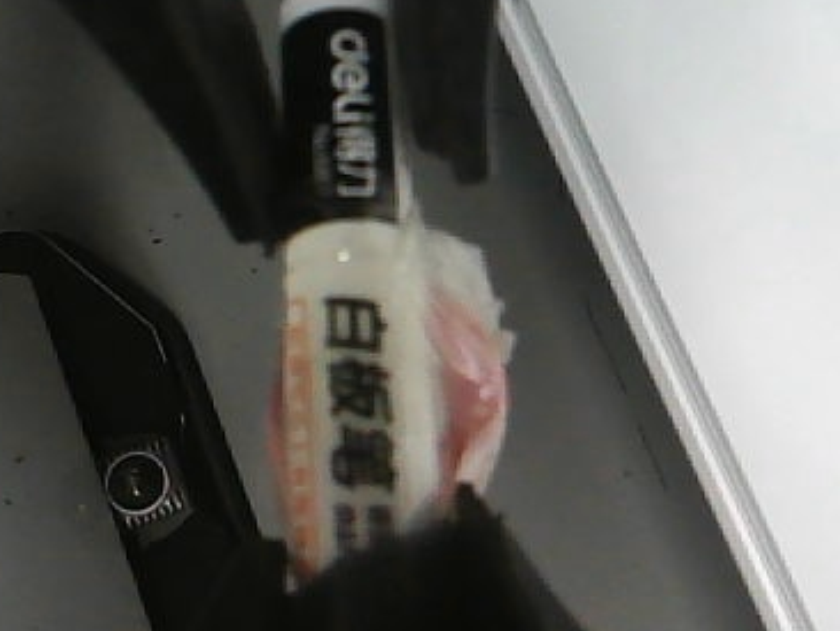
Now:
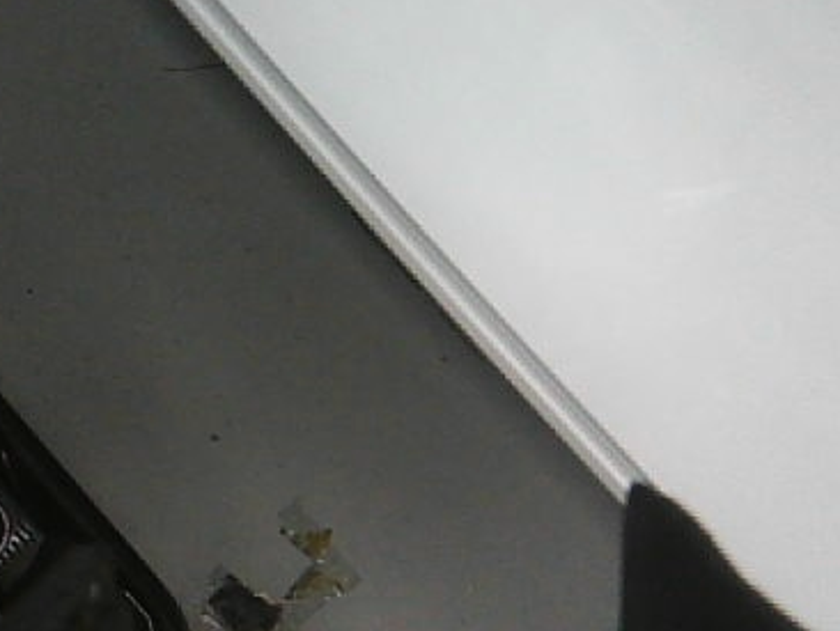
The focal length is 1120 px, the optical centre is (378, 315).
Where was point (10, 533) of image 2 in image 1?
[165, 497]
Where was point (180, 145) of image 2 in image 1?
[440, 178]
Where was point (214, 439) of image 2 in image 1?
hidden
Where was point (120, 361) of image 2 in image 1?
hidden
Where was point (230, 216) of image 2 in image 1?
hidden
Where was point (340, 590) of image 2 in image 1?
out of view
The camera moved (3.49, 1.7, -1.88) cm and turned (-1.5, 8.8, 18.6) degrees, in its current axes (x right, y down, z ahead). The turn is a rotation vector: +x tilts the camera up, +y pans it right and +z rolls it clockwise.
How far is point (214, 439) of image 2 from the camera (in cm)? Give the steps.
Match in image 1: hidden, so can't triangulate
Depth by eye ≈ 95.5 cm
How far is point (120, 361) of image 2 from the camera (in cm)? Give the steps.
Match in image 1: hidden, so can't triangulate
Depth by eye ≈ 95.3 cm
